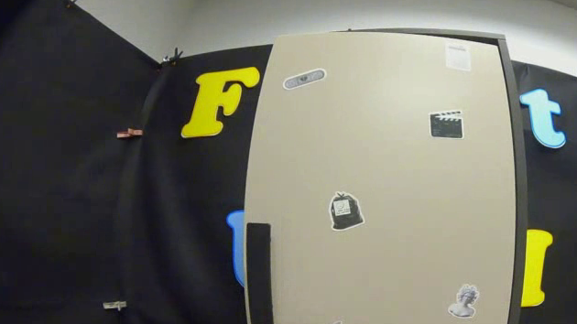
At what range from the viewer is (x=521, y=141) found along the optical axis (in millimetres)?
291

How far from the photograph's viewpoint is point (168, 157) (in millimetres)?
990

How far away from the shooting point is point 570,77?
80.0 cm

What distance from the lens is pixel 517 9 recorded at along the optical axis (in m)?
0.950

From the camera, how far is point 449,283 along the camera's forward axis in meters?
0.260

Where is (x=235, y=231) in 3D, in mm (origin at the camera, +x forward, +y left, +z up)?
(855, 161, -220)

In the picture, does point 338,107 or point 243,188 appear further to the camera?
point 243,188

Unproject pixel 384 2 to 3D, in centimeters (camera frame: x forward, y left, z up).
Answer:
(109.8, -32.5, 82.1)

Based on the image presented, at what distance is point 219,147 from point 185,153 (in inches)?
5.18

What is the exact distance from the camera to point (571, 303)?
56.0 centimetres

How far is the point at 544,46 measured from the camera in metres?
0.870

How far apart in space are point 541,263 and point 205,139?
120.6 cm

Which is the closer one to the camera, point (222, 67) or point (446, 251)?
point (446, 251)

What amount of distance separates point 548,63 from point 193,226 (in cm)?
151.0

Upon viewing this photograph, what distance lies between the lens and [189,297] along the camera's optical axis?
819 millimetres

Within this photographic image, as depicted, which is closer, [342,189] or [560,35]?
[342,189]

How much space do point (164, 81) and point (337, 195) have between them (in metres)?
1.055

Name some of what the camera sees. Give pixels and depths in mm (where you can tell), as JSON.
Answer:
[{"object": "shoe cabinet", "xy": [384, 242], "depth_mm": 289}, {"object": "dark vertical handle", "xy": [259, 275]}]
